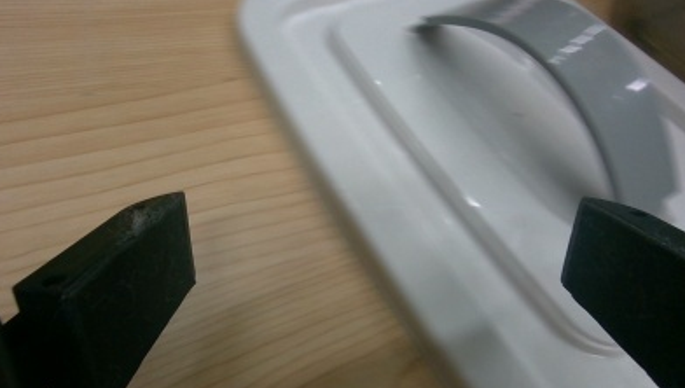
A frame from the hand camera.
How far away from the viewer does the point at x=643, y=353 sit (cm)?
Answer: 6.3 centimeters
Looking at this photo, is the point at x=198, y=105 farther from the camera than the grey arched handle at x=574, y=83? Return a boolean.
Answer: true
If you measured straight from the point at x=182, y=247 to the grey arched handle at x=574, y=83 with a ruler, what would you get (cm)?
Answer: 12.0 centimeters
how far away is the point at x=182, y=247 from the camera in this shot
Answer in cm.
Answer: 8.2 centimeters
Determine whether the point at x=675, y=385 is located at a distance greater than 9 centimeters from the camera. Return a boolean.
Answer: false
